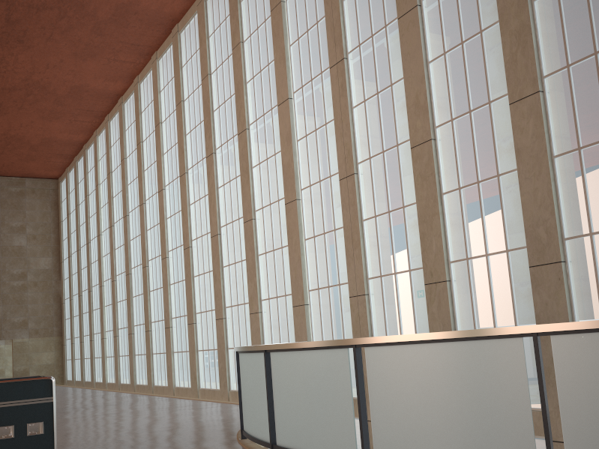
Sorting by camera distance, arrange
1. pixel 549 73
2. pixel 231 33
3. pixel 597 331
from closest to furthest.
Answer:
pixel 597 331, pixel 549 73, pixel 231 33

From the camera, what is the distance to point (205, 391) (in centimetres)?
2860

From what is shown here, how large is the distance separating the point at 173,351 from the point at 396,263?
1790 cm

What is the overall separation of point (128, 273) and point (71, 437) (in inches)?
964

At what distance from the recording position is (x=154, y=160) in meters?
35.5

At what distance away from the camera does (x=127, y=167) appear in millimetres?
39854

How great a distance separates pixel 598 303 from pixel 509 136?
4.09 meters

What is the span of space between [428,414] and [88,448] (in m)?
8.04

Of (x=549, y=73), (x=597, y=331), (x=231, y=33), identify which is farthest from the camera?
(x=231, y=33)

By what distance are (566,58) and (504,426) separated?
8778 mm

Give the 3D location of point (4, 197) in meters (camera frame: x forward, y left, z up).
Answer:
(55.56, 24.69, 2.25)

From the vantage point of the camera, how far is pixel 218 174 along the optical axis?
28.1 meters

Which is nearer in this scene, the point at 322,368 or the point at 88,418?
the point at 322,368

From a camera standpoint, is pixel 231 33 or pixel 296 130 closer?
pixel 296 130

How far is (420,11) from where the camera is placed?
1703 centimetres

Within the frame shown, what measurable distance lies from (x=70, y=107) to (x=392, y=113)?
96.8 feet

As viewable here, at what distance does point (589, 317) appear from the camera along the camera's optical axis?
12619 millimetres

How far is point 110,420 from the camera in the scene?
18100mm

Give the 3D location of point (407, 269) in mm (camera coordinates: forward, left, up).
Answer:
(17280, -2812, -1177)

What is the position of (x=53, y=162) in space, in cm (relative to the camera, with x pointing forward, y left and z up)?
(5291, 1957, 493)

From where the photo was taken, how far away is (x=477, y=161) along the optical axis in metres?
15.3

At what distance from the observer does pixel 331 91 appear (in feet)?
66.8

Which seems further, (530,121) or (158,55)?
(158,55)
